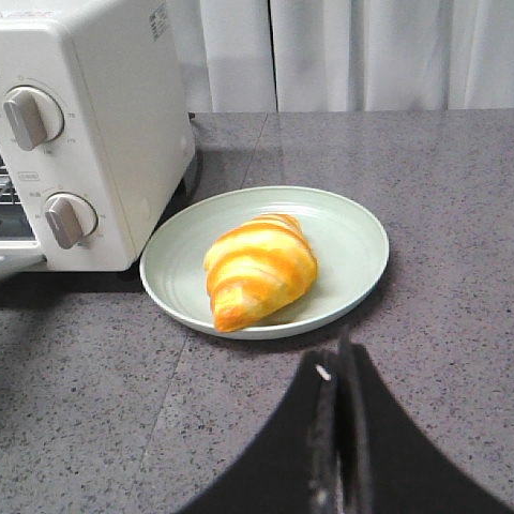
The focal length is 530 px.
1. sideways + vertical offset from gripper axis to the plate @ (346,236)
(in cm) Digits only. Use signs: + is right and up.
1.3, -8.4
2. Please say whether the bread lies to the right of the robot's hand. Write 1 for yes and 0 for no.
0
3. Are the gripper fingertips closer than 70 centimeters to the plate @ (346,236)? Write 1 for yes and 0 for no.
1
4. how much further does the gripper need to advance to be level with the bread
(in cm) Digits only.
22.9
